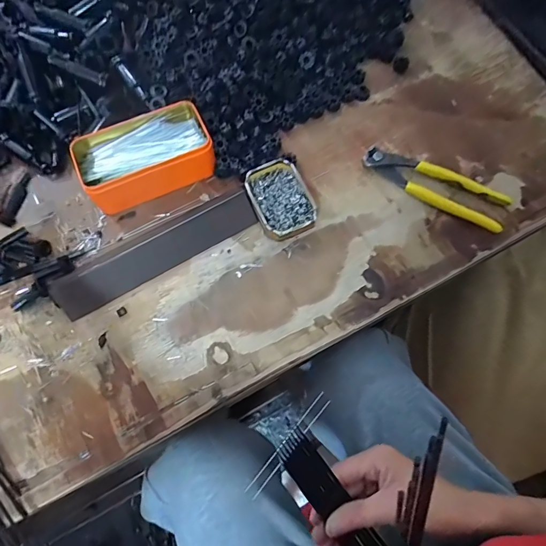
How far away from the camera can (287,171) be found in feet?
1.40

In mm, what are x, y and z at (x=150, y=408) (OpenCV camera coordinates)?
(-115, 127, 353)

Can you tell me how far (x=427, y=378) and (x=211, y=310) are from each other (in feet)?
1.89

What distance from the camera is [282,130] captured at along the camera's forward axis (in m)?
0.45

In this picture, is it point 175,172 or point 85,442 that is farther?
point 175,172

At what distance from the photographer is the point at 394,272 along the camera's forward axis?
15.51 inches

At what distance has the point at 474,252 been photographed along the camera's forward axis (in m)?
0.40

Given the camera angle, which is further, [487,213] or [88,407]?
[487,213]

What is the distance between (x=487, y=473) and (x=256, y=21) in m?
0.58

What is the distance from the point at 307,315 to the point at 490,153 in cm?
28.9

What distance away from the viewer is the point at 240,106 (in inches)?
17.19

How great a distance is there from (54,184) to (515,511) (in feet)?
1.88

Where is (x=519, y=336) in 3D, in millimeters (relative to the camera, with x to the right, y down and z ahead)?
(463, 119, 706)

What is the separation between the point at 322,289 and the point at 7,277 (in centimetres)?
32.9

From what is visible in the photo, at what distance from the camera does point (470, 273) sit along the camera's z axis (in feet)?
2.29

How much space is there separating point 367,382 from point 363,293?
0.10 m

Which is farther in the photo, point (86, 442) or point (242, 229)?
point (242, 229)

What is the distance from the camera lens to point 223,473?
1.267 feet

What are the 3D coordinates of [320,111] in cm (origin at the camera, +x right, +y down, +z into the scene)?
(5.8, -19.7, 45.8)

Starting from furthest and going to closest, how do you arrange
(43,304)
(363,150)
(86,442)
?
1. (363,150)
2. (43,304)
3. (86,442)

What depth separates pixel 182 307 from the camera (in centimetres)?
38.8

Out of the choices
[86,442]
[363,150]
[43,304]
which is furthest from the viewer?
[363,150]

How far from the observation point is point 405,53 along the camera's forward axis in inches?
18.70
